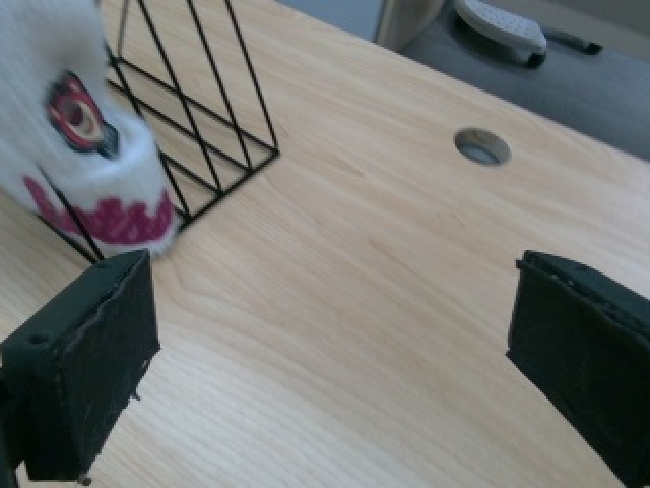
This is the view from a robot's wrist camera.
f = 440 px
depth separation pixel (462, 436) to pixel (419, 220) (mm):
90
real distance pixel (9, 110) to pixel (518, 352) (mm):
215
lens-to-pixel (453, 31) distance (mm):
1789
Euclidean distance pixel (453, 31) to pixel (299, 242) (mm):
1795
